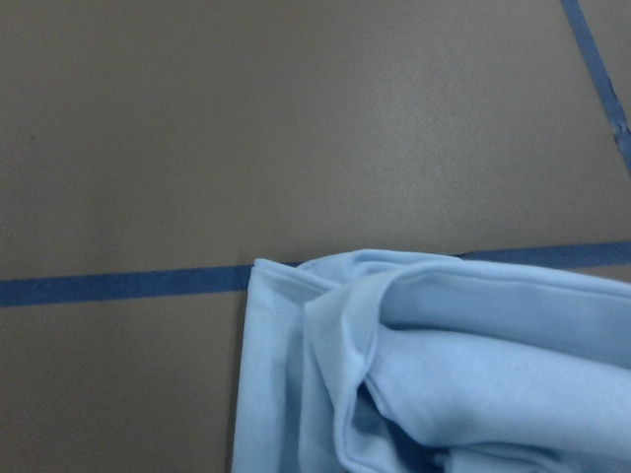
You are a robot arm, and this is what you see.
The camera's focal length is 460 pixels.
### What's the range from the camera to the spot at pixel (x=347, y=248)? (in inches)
7.3

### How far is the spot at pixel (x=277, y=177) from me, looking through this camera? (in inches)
7.7

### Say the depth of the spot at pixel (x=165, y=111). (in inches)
8.0

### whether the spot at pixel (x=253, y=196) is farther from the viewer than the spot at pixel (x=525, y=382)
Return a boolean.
True

